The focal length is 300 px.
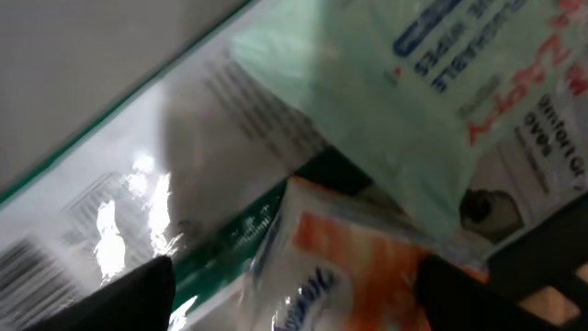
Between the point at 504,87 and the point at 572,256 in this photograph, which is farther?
the point at 572,256

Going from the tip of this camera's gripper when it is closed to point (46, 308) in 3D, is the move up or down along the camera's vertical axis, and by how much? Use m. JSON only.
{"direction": "down", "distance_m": 0.018}

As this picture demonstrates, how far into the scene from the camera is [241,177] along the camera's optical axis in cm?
10.0

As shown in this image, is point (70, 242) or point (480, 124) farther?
point (70, 242)

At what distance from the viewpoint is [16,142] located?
3.85 inches

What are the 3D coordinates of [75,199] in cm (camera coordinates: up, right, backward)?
(-1.1, -7.4, -9.9)

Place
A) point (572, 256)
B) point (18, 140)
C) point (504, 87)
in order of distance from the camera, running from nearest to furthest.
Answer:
point (504, 87) < point (18, 140) < point (572, 256)

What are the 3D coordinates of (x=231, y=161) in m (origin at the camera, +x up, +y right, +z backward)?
(0.002, -0.021, -0.098)

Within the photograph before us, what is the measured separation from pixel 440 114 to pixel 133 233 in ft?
0.337

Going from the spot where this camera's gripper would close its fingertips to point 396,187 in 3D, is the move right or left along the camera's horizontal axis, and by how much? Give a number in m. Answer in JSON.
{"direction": "right", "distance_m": 0.030}

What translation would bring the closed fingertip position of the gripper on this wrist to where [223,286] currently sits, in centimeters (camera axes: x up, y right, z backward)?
(-1.0, -2.6, -1.4)

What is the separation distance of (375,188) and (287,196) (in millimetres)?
33

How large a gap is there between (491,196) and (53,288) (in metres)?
0.163

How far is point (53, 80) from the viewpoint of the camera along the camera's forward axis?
0.094m

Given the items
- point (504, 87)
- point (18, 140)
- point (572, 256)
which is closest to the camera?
point (504, 87)

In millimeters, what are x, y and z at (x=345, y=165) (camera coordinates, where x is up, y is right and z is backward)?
(0, 17, -102)

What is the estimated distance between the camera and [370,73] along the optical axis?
76mm

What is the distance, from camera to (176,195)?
0.100 metres

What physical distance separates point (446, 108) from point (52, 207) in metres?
0.126

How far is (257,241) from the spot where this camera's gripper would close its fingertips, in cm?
1.8

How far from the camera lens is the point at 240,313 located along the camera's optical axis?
11.2 cm

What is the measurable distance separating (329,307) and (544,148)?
9.8 centimetres

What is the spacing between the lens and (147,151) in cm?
9.6

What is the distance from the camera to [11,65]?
0.303 ft

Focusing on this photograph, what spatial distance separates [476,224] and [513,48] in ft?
0.219

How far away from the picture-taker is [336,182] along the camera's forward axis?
4.05 inches
